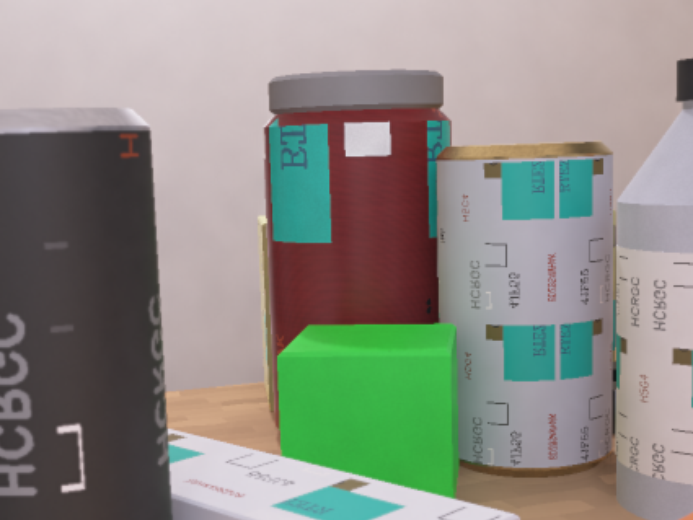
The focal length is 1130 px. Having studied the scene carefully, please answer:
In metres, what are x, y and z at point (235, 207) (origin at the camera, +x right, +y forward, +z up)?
(-0.091, 0.922, 0.043)

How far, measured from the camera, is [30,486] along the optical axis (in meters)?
0.24

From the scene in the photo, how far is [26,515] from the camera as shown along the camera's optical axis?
0.787ft

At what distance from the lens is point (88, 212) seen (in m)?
0.24

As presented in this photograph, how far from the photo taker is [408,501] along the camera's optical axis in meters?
0.28

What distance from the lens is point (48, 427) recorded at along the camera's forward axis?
0.24 metres

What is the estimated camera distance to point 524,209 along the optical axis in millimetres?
400

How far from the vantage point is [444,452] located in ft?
1.20

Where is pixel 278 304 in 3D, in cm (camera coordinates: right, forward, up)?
(-2.8, 46.3, -1.8)

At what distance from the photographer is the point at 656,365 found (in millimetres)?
357

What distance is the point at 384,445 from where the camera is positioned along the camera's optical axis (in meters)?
0.37
